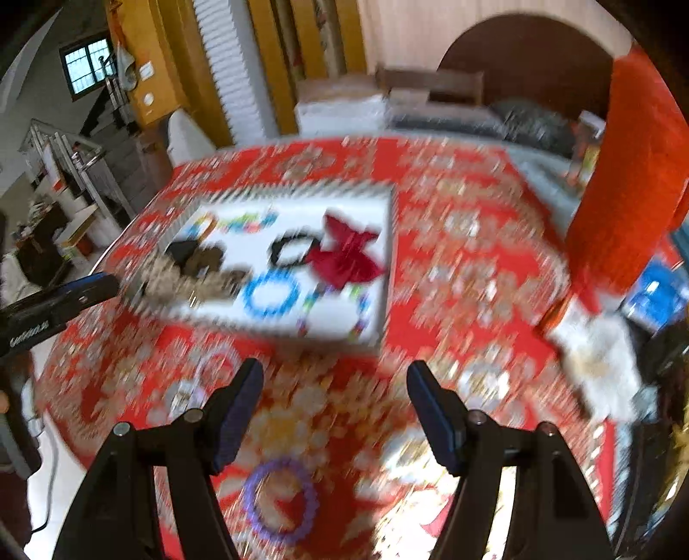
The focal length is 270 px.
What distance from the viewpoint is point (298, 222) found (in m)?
0.35

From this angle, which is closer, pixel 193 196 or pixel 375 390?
pixel 375 390

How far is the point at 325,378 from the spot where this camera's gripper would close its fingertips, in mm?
93

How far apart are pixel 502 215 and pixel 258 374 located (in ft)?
1.23

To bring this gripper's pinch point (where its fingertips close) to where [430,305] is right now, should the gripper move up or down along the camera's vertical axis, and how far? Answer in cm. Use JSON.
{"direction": "up", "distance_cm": 2.6}

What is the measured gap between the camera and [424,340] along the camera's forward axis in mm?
222

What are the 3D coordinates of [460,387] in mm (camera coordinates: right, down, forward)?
(105, 76, 190)

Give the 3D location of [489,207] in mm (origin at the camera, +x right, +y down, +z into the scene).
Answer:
(231, -128, 324)

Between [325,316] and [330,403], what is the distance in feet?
0.27

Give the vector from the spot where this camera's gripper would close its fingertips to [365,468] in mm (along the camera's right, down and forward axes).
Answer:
(23, 92, 35)

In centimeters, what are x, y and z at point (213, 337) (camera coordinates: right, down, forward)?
(-12.6, 4.5, 25.6)

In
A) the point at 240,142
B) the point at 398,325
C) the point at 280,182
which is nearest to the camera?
the point at 398,325

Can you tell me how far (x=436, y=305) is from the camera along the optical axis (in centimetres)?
24.2

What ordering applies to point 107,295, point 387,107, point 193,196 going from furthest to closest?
point 387,107 > point 193,196 > point 107,295

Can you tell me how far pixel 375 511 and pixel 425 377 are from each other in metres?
0.13

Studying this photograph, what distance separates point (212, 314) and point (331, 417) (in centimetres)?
17.2

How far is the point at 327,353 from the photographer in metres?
0.23

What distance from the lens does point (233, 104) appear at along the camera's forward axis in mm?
952

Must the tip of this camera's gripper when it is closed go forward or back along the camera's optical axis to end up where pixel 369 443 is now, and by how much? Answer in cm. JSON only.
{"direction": "forward", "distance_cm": 4.7}

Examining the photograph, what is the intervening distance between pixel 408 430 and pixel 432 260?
0.18m

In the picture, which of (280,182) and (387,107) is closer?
(280,182)

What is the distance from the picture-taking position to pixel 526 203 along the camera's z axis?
32.2 cm

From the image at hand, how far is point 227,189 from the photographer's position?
18.60 inches

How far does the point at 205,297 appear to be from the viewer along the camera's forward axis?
280mm

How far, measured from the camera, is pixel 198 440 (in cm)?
6.5

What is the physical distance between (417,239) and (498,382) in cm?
18.9

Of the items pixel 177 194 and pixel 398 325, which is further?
pixel 177 194
